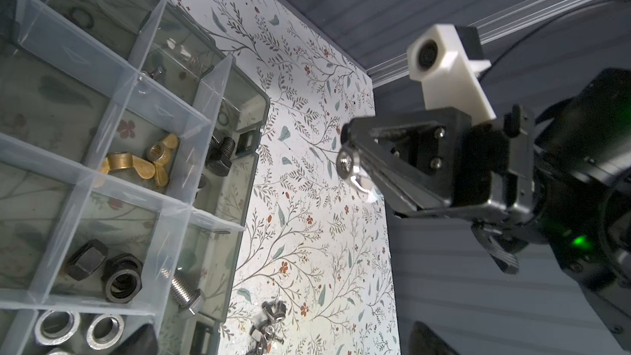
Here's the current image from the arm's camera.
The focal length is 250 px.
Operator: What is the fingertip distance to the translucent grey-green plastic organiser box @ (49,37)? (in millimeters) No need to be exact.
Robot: 218 millimeters
